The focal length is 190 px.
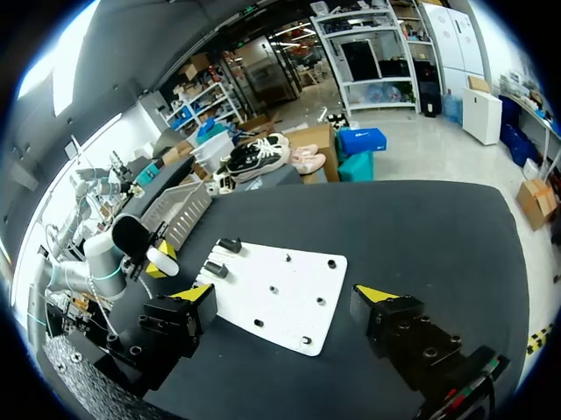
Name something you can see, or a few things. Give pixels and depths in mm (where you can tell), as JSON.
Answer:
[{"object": "board", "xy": [281, 288], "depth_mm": 283}, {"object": "basket", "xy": [179, 206]}]

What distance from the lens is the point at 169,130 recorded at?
3.418 meters

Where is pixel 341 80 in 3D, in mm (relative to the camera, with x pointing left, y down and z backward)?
(-884, -2173, -2166)

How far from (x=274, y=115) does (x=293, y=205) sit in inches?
102.49

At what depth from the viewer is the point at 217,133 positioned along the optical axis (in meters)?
2.472

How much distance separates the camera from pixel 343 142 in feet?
3.923

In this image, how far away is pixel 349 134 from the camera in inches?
47.15

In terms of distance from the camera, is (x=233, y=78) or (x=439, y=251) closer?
(x=439, y=251)

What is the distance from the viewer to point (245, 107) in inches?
115.99

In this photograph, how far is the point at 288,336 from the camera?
0.735 ft

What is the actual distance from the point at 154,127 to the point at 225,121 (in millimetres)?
2350

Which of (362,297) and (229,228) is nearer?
(362,297)

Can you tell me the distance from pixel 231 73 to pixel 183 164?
94.54 inches

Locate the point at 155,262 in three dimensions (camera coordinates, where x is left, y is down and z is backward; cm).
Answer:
(18.3, 6.2, -21.2)

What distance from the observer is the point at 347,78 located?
208.2 cm

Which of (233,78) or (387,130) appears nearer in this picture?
(387,130)

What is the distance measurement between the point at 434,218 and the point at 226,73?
3602 millimetres

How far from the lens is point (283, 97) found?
4.269 meters
